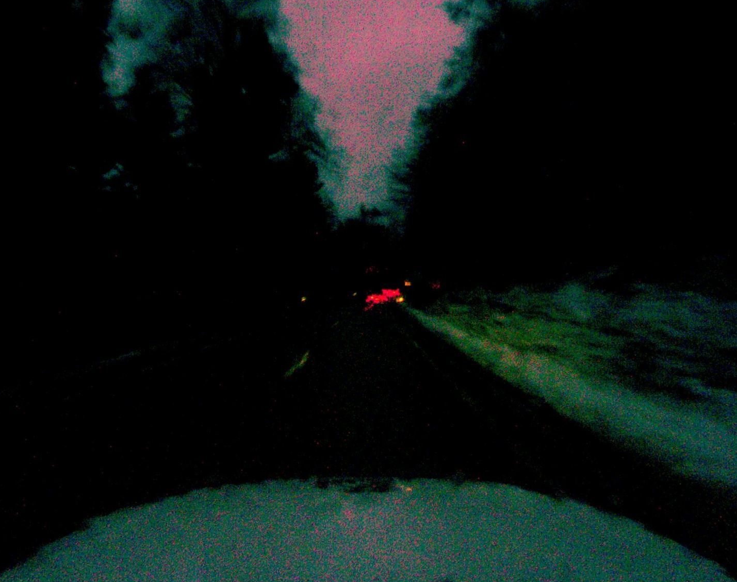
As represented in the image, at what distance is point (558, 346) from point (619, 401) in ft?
12.3

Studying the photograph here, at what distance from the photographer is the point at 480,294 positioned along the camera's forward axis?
749 inches

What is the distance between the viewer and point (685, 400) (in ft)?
19.5

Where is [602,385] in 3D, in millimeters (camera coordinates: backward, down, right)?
(-7428, 1352, 3485)

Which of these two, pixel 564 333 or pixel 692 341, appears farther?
pixel 564 333

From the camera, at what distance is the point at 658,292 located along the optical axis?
28.8 ft

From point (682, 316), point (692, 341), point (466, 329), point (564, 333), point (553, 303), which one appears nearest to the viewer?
point (692, 341)

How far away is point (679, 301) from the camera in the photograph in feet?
26.3

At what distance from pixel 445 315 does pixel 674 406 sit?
15.8 m

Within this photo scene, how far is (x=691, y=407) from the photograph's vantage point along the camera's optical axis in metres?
5.66

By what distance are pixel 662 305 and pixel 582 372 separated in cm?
169

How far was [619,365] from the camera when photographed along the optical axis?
25.7 feet

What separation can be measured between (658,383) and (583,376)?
1412mm

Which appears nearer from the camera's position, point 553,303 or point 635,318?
point 635,318

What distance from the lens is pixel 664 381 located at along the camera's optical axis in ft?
21.7

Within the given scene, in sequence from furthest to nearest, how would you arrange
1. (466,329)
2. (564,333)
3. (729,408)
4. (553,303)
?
(466,329) → (553,303) → (564,333) → (729,408)

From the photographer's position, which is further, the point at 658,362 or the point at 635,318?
the point at 635,318

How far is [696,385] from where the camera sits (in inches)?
242

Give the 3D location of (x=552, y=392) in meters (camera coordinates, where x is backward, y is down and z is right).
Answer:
(-6.90, 1.36, 2.57)

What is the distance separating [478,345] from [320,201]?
3557cm

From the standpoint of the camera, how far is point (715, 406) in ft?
17.9

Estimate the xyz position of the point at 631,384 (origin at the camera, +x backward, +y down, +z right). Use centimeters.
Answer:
(-713, 129, 374)

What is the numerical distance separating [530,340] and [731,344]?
494 centimetres
